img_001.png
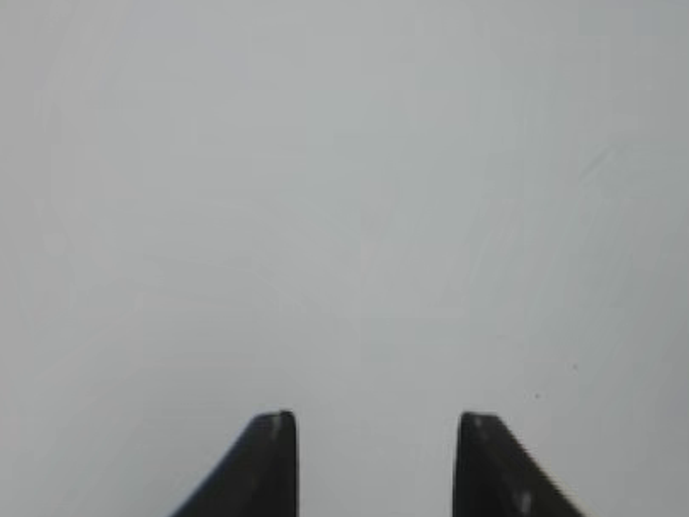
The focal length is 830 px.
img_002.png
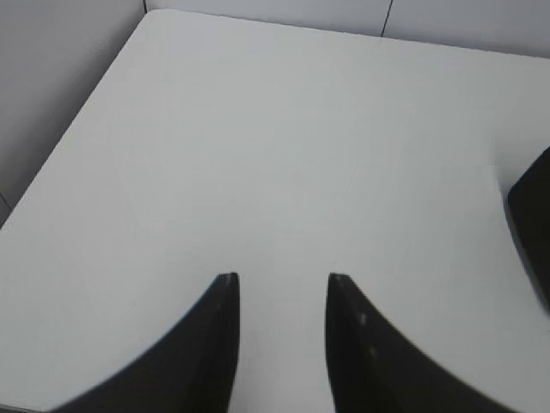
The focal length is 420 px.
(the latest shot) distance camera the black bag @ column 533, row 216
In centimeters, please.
It's roughly 36.1 centimetres from the lens.
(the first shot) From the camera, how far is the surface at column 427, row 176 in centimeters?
It's roughly 43.2 centimetres from the lens.
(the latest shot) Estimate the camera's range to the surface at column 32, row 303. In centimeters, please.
It's about 30.7 centimetres away.
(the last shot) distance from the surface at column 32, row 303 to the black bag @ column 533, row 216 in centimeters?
That's roughly 40.1 centimetres.
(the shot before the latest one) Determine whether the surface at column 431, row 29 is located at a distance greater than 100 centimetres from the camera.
no
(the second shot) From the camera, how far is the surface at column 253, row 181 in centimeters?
I'd estimate 39.6 centimetres.
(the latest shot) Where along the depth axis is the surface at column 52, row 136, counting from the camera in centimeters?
It's about 46.1 centimetres away.
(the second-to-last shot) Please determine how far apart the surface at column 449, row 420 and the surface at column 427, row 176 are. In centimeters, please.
Roughly 14.4 centimetres in a straight line.
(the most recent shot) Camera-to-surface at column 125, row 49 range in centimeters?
It's roughly 53.5 centimetres from the lens.
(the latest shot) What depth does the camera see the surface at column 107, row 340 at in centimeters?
It's about 29.2 centimetres away.
